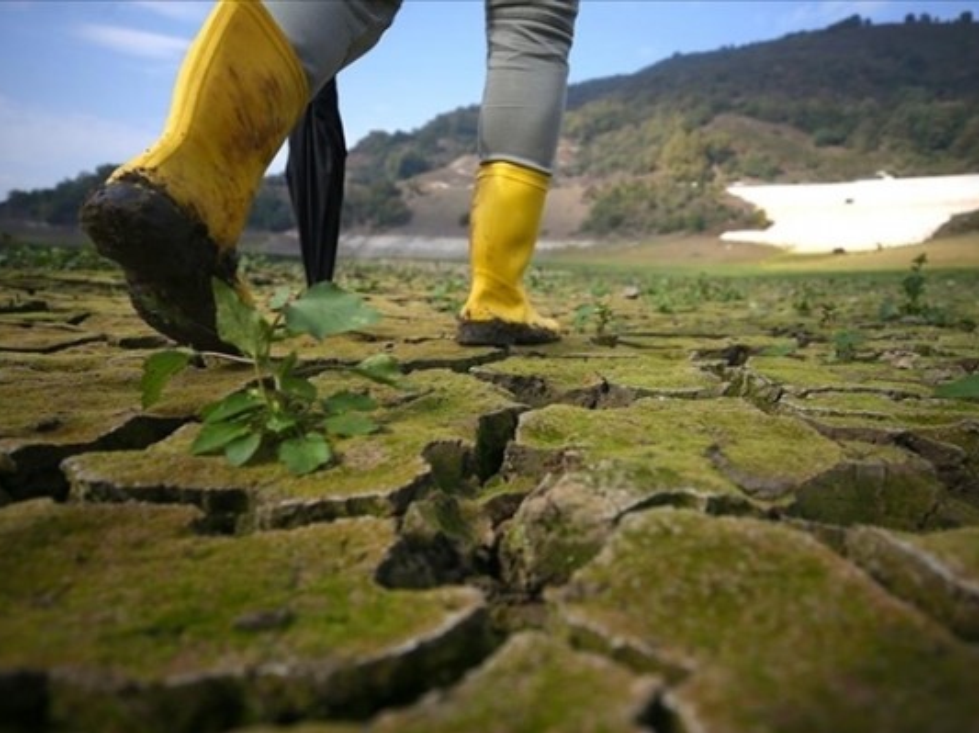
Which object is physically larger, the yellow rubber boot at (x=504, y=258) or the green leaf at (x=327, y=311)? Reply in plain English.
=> By real-world size, the winner out of the green leaf at (x=327, y=311) and the yellow rubber boot at (x=504, y=258) is the yellow rubber boot.
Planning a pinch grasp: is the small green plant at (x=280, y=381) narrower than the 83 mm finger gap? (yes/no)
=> no
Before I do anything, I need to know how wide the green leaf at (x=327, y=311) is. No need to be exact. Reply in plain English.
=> From the image, the width of the green leaf at (x=327, y=311) is estimated at 44 mm.
